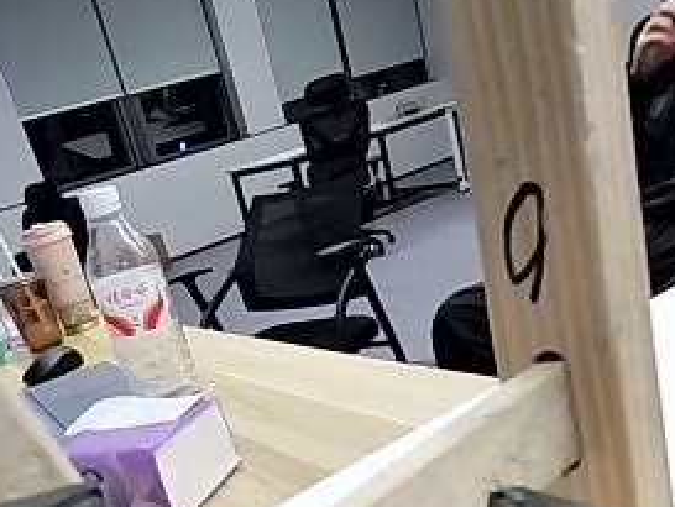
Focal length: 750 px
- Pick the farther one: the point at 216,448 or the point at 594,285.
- The point at 216,448
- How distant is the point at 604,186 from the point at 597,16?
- 3 centimetres
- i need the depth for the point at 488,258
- 20 centimetres
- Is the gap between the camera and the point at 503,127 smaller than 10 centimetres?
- No
